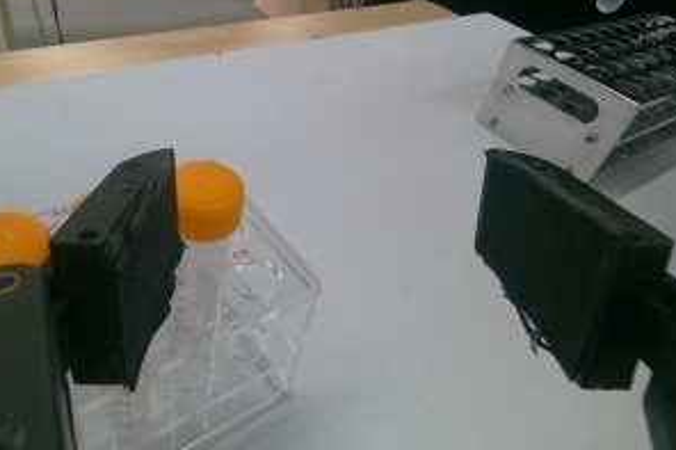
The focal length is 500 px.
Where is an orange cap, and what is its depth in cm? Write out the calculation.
Location: (208, 181)
Opposite edges: (210, 163), (210, 240)
Size in pixels = 240 - 163 = 77 px
True size: about 2.1 cm
Distance from the camera = focal length * true size / size in pixels = 500 * 2.1 / 77 = 13.6 cm
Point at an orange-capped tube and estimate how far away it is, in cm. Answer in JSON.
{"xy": [5, 238], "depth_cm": 10.5}
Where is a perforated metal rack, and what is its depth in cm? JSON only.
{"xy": [613, 85], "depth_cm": 33.4}
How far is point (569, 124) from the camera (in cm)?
35.7
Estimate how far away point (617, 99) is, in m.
0.33
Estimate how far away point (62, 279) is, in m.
0.07
